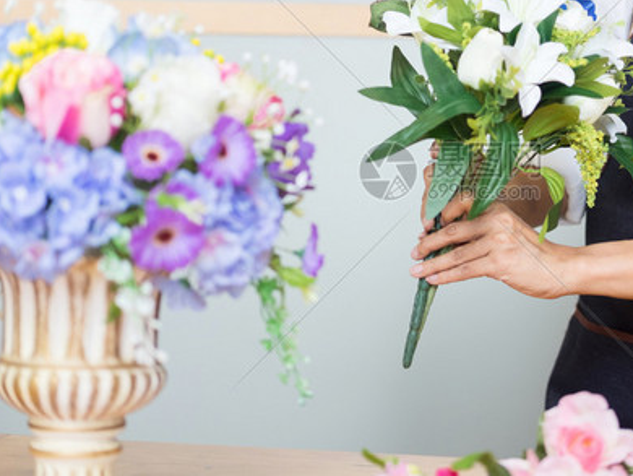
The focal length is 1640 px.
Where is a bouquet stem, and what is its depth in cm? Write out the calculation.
Location: (421, 306)
Endpoints: (406, 367), (439, 215)
Size in pixels = √((439 − 406)² + (367 − 215)²) = 156 px
Physical size ≈ 16.6 cm
Distance = focal length × physical size ÷ size in pixels = 1640 × 16.6 ÷ 156 = 174.5 cm
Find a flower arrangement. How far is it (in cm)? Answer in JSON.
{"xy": [499, 69], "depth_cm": 159.9}
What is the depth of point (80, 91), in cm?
128.2
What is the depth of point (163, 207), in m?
1.28
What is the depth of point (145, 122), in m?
1.30
